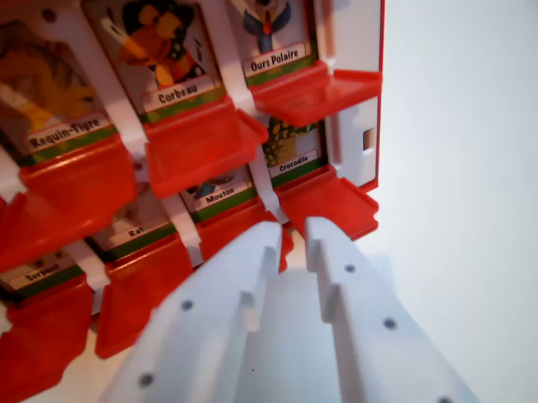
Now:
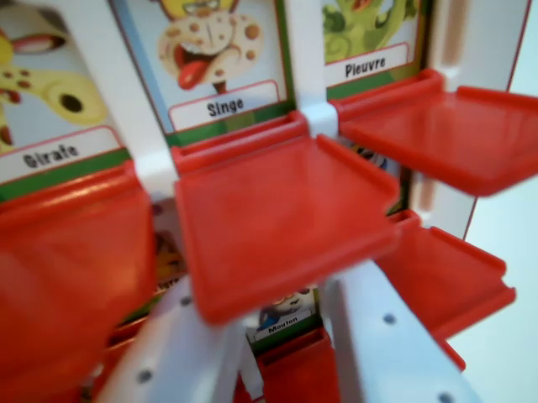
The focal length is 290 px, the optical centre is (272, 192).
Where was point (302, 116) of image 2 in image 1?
moved
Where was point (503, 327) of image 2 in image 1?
[437, 207]
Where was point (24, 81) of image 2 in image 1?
out of view
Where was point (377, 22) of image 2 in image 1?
out of view
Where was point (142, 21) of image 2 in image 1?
out of view
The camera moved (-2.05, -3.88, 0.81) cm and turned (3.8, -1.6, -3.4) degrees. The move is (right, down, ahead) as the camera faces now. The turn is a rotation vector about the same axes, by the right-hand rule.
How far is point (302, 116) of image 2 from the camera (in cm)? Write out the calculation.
In image 1: it moved, so can't triangulate
Depth ≈ 5.5 cm
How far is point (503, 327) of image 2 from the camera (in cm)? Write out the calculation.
In image 1: (437, 207)
Lens distortion: small
Corrected for the turn = (437, 207) rotated by (-3.8, 1.6, 3.4) degrees = (447, 237)
Parallax in y = 237 − 327 = -90 px
Pixels from centre = 237 − 192 = 45 px
Depth = (focal length × move down − pixels from centre × move ahead) / parallax = (290 × (-3.88) − 45 × 0.81) / (-90) = (-1125.2 − 36.45) / (-90) = -1161.65 / (-90) = 12.9 cm
